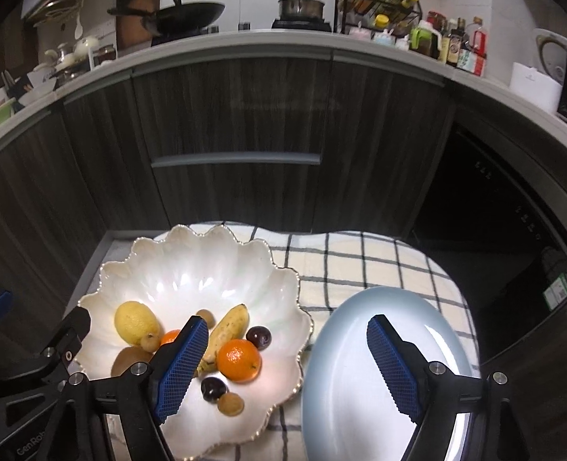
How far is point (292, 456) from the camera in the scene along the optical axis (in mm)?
176

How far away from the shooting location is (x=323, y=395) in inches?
8.76

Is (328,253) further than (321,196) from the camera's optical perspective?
No

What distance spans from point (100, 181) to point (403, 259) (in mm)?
1093

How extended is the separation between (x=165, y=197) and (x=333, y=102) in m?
0.691

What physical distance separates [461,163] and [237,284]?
0.697 m

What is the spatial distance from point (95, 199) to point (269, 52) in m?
0.931

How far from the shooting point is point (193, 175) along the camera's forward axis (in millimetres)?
810

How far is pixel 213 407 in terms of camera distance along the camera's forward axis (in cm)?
20.8

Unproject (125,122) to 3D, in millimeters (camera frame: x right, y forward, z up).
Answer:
(-538, 648, 382)

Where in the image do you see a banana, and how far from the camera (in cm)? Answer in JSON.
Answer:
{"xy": [226, 334], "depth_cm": 25.3}

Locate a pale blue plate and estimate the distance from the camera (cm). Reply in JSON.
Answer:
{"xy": [363, 395], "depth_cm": 22.5}

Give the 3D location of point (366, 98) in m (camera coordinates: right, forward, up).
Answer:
(0.240, 0.615, 0.394)

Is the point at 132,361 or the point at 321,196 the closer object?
the point at 132,361

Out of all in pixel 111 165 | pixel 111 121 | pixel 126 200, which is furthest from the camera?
pixel 126 200

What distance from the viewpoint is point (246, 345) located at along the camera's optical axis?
9.17 inches

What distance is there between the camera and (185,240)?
329 millimetres

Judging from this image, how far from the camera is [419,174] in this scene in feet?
2.543

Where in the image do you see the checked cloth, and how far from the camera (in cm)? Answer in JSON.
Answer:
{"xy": [363, 257], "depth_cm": 38.6}

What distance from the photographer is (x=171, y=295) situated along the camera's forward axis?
1.037 feet

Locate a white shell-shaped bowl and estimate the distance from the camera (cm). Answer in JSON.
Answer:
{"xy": [204, 264], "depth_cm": 33.8}

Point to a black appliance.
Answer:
(501, 201)
